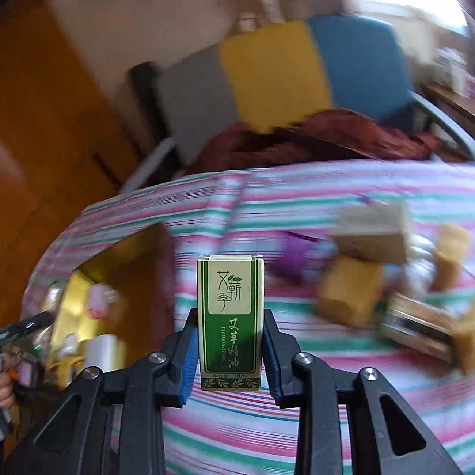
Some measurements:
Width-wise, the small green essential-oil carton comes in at 30 mm.
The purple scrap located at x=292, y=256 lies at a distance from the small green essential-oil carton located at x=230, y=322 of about 179 mm.
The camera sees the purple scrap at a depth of 262 mm.
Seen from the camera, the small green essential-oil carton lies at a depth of 102 mm.
